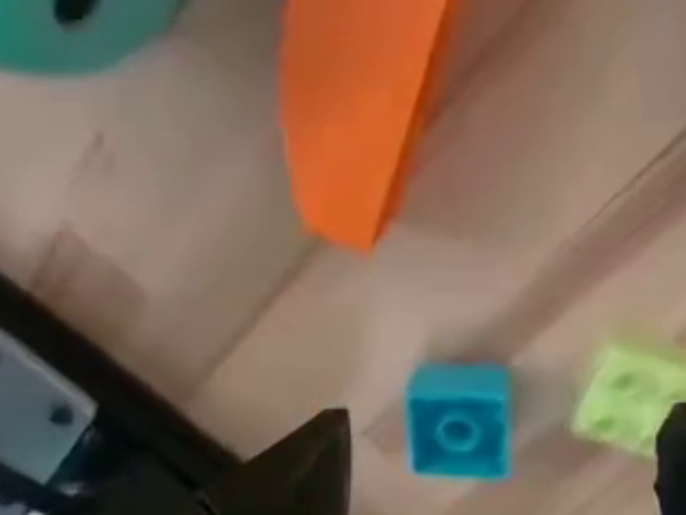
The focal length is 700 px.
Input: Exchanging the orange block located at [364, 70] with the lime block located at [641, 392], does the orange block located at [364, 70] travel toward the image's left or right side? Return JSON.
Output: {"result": "right"}
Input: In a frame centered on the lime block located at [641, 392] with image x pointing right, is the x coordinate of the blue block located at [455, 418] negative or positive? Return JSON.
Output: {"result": "negative"}
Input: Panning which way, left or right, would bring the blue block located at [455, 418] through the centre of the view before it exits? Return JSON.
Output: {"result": "right"}
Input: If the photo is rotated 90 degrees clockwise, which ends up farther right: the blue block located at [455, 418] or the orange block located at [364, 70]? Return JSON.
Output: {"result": "the orange block"}
